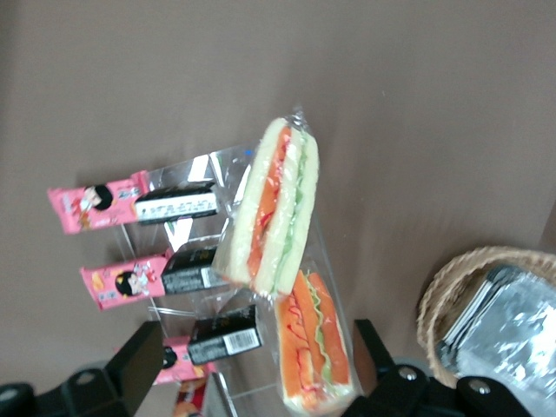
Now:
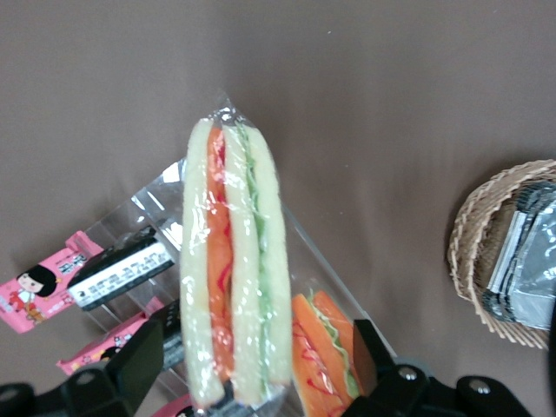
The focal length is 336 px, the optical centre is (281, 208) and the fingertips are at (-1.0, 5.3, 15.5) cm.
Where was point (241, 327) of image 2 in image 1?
[270, 245]
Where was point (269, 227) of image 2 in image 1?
[304, 200]
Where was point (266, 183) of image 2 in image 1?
[310, 174]
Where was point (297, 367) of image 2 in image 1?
[282, 315]
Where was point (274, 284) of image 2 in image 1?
[297, 235]
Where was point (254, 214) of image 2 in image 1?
[297, 188]
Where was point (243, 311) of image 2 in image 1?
[275, 240]
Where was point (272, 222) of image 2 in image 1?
[307, 198]
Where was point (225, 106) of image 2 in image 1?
[296, 115]
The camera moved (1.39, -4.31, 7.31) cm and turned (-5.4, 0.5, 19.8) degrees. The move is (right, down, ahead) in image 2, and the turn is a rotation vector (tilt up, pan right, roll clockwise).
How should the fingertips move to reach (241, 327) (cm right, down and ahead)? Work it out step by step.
Match in image 1: (270, 245)
Lens distortion: small
With the camera's turn undone = (270, 245) rotated by (5.4, -0.5, -19.8) degrees = (275, 216)
Shift in y = 216 - 327 = -111 px
Pixels from centre = 216 - 208 = 8 px
Depth = (focal length * move down - pixels from centre * move ahead) / shift = (336 * (-4.31) - 8 * 7.31) / (-111) = (-1448.16 - 58.48) / (-111) = -1506.64 / (-111) = 13.6 cm
Right of the camera = (x - centre x) * depth / focal length = (241 - 281) * 13.6 / 336 = -1.6 cm
Down from the camera = (y - centre y) * depth / focal length = (327 - 208) * 13.6 / 336 = 4.8 cm
From the fingertips = (right, down, depth) - fingertips = (-1.6, 4.8, 13.6) - (-1.0, 5.3, 15.5) = (-0.6, -0.5, -1.9) cm
Between the fingers? yes
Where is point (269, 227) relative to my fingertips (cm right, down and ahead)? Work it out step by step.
Match in image 1: (304, 200)
Lens distortion: small
With the camera's turn undone = (304, 200) rotated by (5.4, -0.5, -19.8) degrees = (292, 162)
Shift in y = 162 - 227 = -65 px
Pixels from centre = 162 - 208 = -46 px
Depth = (focal length * move down - pixels from centre * move ahead) / shift = (336 * (-4.31) - (-46) * 7.31) / (-65) = (-1448.16 - (-336.26)) / (-65) = -1111.9 / (-65) = 17.1 cm
Right of the camera = (x - centre x) * depth / focal length = (269 - 281) * 17.1 / 336 = -0.6 cm
Down from the camera = (y - centre y) * depth / focal length = (227 - 208) * 17.1 / 336 = 1.0 cm
From the fingertips = (right, down, depth) - fingertips = (-0.6, 1.0, 17.1) - (-1.0, 5.3, 15.5) = (0.4, -4.3, 1.6) cm
Between the fingers? no
